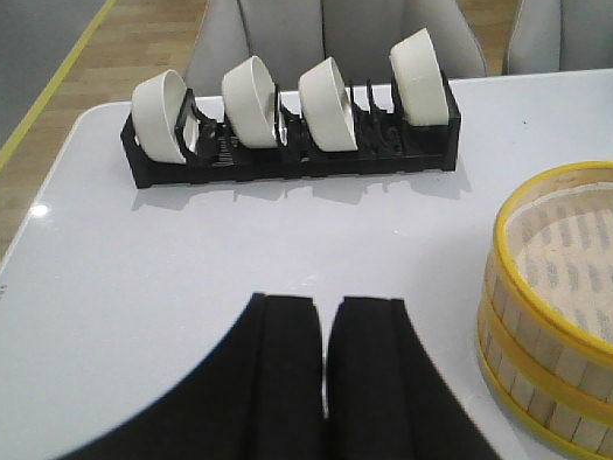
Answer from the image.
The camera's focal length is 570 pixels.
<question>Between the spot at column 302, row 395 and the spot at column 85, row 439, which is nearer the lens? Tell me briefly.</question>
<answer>The spot at column 302, row 395 is nearer the lens.</answer>
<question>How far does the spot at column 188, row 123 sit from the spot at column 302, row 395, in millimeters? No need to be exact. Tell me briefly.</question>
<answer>Looks like 685 mm.</answer>
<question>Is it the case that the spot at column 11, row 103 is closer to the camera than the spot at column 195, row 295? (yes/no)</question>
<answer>no</answer>
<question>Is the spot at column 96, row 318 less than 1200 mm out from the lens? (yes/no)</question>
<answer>yes</answer>
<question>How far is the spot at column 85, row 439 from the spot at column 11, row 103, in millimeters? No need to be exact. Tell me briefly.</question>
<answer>~2426 mm</answer>
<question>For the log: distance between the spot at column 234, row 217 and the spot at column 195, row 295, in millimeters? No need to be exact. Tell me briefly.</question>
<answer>Roughly 121 mm in a straight line.</answer>
